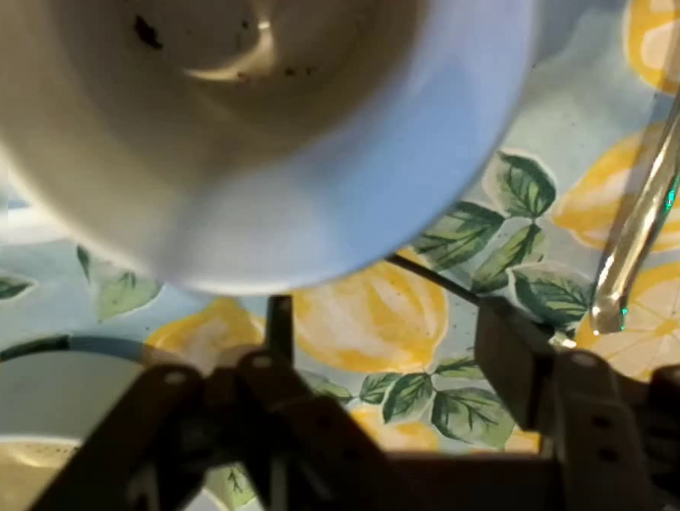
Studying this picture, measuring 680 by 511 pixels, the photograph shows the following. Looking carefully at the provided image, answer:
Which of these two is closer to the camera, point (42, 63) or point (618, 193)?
point (42, 63)

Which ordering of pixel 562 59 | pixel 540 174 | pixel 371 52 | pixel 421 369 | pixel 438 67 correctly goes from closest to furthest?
pixel 438 67
pixel 371 52
pixel 562 59
pixel 540 174
pixel 421 369

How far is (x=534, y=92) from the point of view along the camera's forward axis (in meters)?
0.193

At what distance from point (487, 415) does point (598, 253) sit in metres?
0.105

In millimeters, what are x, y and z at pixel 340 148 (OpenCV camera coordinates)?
(0, -24, 123)

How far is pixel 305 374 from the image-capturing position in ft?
0.853

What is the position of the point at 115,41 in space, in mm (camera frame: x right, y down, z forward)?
(-54, -52, 130)

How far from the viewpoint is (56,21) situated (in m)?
0.097

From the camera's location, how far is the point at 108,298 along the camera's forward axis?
217 mm

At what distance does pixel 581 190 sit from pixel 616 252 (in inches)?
1.37

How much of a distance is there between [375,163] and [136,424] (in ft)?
0.221

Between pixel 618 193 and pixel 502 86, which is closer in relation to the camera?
pixel 502 86

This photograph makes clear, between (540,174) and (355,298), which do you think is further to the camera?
(355,298)

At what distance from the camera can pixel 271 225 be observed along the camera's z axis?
11.0 centimetres

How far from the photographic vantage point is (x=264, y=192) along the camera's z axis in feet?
0.390

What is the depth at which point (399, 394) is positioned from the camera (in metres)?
0.276

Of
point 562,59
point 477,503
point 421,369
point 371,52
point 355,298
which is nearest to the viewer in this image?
point 477,503

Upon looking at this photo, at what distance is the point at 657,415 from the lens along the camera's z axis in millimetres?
121

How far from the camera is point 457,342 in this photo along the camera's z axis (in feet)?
0.857

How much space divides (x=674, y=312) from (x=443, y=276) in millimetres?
112

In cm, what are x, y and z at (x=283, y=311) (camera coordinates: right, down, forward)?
(-1.6, 1.6, 15.3)

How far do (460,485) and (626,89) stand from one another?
0.160 metres

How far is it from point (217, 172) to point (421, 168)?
0.156ft
